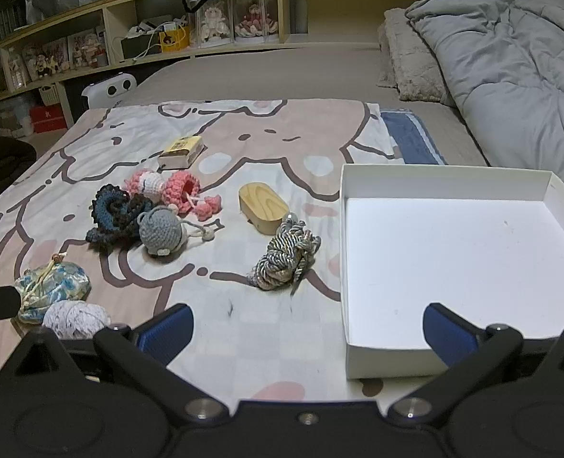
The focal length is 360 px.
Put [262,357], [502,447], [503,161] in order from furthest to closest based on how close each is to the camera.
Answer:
[503,161]
[262,357]
[502,447]

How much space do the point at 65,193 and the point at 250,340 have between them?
42.1cm

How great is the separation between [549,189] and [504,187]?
3.04 inches

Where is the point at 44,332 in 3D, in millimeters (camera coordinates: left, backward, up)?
(62, -75, -27)

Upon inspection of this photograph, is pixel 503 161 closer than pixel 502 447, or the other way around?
pixel 502 447

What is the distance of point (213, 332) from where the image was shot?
1.021 feet

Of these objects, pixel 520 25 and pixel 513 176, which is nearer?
pixel 513 176

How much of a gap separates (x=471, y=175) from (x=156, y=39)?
4.186ft

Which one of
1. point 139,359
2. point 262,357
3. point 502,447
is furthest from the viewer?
point 262,357

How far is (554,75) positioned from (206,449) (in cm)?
78.7

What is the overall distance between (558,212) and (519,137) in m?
0.16

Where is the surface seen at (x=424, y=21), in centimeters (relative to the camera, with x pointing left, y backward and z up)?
(-35.5, -74.3, 53.2)

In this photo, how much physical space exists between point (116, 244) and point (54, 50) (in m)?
1.52

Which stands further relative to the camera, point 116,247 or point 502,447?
point 116,247

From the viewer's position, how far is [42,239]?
0.42m

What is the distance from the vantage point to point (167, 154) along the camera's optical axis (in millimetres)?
546

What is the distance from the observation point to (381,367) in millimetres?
244

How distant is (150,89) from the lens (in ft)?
3.05

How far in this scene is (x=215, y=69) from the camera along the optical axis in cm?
100.6

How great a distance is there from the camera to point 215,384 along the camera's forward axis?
0.883 ft

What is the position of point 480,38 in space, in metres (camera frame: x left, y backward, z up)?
(-0.450, -0.641, 0.442)

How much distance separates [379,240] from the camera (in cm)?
39.0

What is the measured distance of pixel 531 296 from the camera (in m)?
0.30
